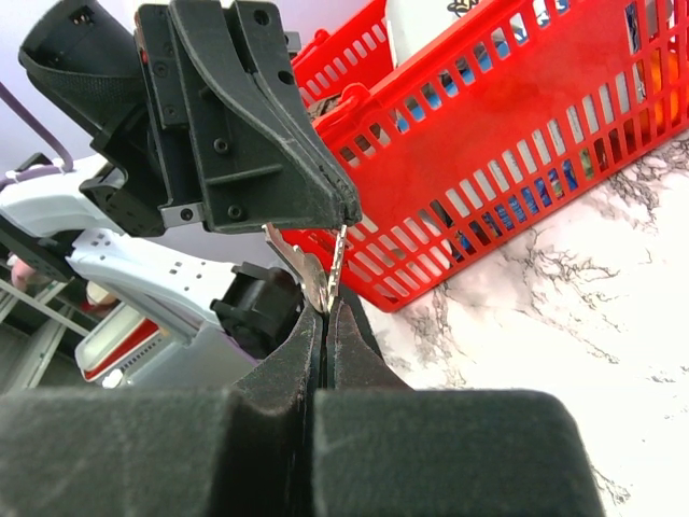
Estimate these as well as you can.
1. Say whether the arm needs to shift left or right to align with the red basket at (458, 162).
My answer: right.
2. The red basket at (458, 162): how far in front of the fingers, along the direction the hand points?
Something like 22.6 centimetres.
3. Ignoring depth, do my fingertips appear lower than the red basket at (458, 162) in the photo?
Yes.
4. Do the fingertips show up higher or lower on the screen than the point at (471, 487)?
The fingertips are higher in the picture.
